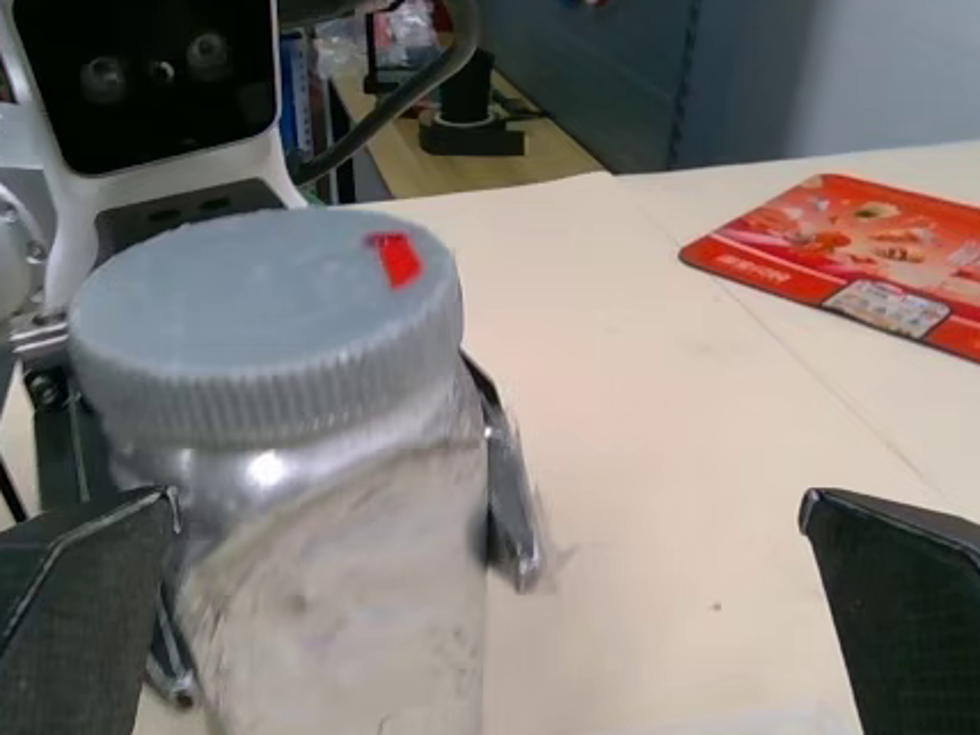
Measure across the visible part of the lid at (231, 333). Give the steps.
Physical size: about 4.7 cm
Edges: (74, 360), (458, 296)
Size in pixels = sqrt((458 - 74)^2 + (360 - 296)^2) = 389 px
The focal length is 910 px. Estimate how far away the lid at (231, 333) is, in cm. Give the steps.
Depth = focal length * physical size / size in pixels = 910 * 4.7 / 389 = 11.0 cm
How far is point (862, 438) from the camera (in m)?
0.42
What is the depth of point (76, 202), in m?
0.18
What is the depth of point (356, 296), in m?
0.11
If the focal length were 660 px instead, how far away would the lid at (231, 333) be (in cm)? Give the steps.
Depth = focal length * physical size / size in pixels = 660 * 4.7 / 389 = 8.0 cm
